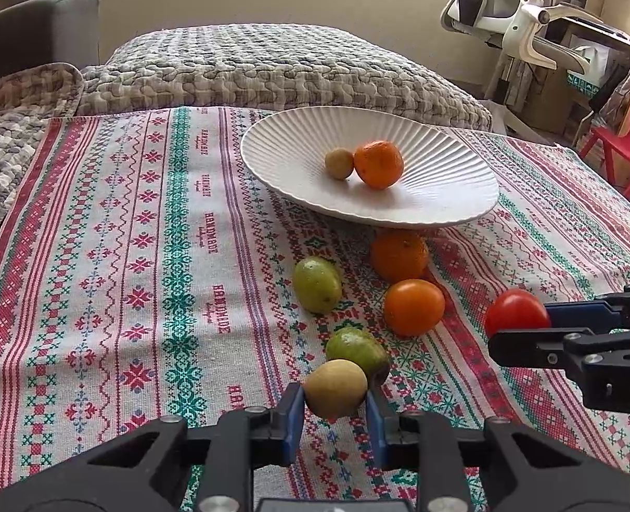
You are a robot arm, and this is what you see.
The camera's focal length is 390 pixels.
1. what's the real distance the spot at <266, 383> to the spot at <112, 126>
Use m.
~0.33 m.
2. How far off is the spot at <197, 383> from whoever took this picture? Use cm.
~18 cm.
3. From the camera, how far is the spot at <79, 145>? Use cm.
~33 cm.
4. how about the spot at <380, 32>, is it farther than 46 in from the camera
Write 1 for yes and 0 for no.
1
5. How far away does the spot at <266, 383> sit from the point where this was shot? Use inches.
~7 in.
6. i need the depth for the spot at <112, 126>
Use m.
~0.35 m.
